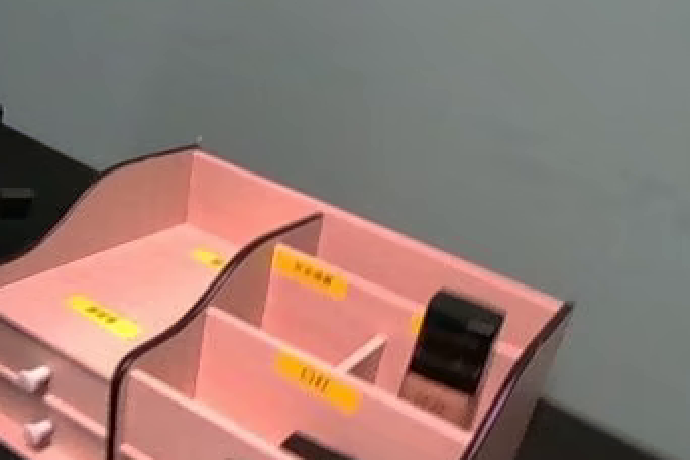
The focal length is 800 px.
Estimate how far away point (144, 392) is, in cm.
38.7
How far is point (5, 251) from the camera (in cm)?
64.5
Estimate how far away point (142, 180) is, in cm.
50.4
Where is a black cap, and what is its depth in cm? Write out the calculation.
Location: (458, 327)
Edge pixels: (439, 383), (469, 302)
Apparent size = sqrt((469 - 439)^2 + (383 - 302)^2) = 86 px
Actual size: about 4.4 cm
Distance = focal length * actual size / apparent size = 800 * 4.4 / 86 = 40.9 cm
